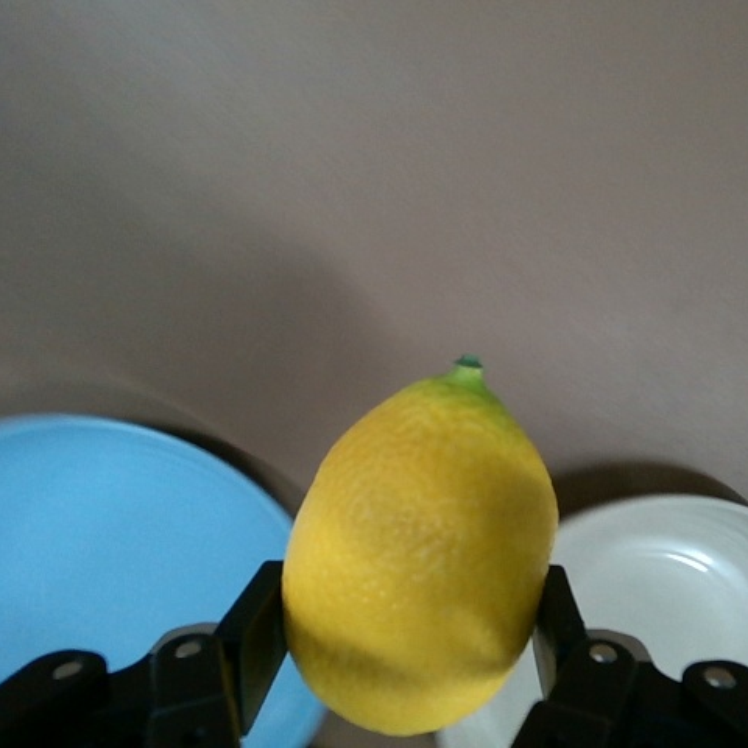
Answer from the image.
the lemon measured width: 6.9 cm.
which nearer the lemon vs the cream plate at [700, 577]: The lemon.
lens-to-blue plate at [100, 533] distance: 26.0 cm.
